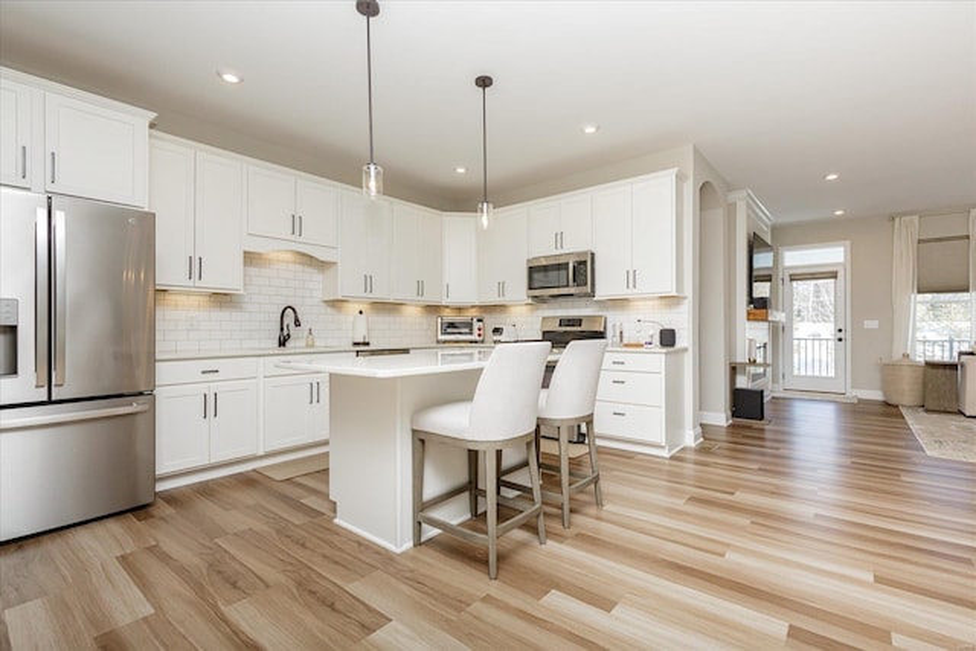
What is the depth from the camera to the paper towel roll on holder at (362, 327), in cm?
456.2
